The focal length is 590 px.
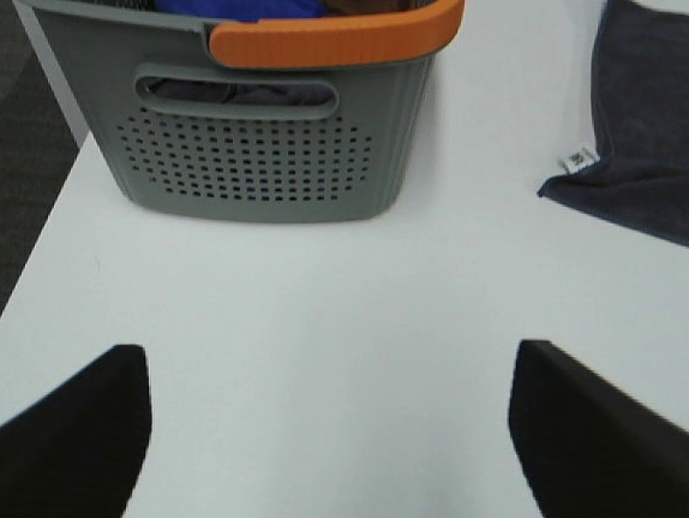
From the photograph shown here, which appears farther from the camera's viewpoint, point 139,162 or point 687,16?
point 687,16

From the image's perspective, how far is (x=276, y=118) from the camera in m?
0.36

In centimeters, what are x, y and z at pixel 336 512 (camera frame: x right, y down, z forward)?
(-0.5, 14.9, 36.0)

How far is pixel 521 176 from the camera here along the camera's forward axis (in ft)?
1.68

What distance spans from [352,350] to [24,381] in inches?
8.59

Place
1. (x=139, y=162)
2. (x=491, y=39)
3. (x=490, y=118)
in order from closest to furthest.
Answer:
(x=139, y=162) < (x=490, y=118) < (x=491, y=39)

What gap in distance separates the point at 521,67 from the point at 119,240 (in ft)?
1.36

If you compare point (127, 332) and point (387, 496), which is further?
point (127, 332)

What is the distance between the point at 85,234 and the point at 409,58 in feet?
0.94

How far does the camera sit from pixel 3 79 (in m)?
1.51

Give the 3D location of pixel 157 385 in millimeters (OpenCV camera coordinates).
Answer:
(-124, 83, 396)

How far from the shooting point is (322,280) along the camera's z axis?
446 mm

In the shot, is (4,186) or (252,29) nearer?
(252,29)

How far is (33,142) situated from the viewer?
1.41m

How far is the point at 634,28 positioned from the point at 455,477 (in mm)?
511

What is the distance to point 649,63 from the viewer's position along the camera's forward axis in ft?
1.96

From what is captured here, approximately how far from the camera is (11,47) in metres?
1.58

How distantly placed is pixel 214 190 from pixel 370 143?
122 mm

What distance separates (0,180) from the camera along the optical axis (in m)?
1.34

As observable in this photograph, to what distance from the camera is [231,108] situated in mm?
356

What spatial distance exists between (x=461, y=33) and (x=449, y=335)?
34.8cm

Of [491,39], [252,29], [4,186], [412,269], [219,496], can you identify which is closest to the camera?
[252,29]

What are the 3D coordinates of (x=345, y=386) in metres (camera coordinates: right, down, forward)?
(0.000, 0.085, 0.403)
